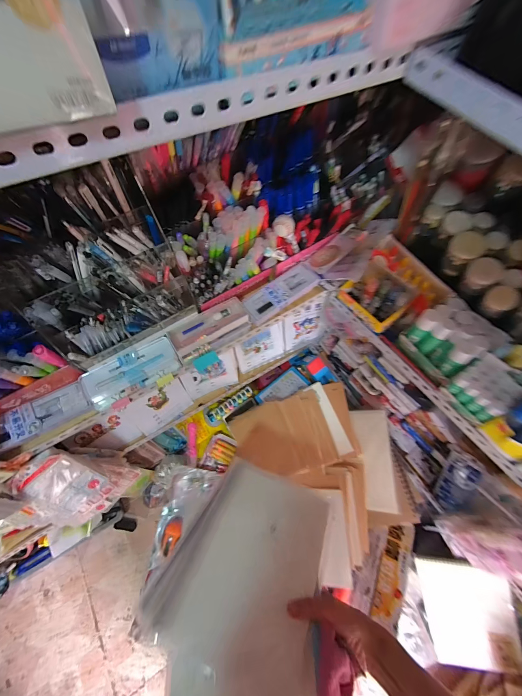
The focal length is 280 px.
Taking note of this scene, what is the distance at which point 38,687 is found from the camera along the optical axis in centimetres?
87.3

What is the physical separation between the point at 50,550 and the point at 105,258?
1098mm

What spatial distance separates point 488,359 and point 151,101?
58.1 cm

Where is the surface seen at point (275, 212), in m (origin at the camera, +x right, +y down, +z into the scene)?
(0.029, -0.277, 0.561)

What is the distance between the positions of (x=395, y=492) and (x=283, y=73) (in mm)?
841

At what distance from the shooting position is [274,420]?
2.638ft

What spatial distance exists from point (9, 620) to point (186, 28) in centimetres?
159.2

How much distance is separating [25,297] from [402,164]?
0.721 meters

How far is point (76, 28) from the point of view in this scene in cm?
15.7

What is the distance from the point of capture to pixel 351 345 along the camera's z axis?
2.676ft

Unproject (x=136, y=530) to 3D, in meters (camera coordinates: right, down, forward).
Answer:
(-0.473, 0.694, 1.049)

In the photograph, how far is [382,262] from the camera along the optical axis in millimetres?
597

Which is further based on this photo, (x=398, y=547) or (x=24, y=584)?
(x=24, y=584)

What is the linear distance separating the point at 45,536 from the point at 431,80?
1.467 m

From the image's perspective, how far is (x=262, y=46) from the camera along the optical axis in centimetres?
22.8

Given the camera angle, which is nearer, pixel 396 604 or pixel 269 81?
pixel 269 81

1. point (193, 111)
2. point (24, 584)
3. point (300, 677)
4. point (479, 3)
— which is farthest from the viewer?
point (24, 584)

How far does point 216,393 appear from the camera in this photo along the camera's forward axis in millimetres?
840

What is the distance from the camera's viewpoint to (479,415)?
484mm

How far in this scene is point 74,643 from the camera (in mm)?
909

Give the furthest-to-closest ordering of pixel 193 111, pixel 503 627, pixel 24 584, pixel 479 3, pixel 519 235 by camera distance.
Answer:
pixel 24 584
pixel 503 627
pixel 519 235
pixel 479 3
pixel 193 111

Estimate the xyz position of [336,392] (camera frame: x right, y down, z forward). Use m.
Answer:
(0.218, 0.128, 0.797)

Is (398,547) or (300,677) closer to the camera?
(300,677)
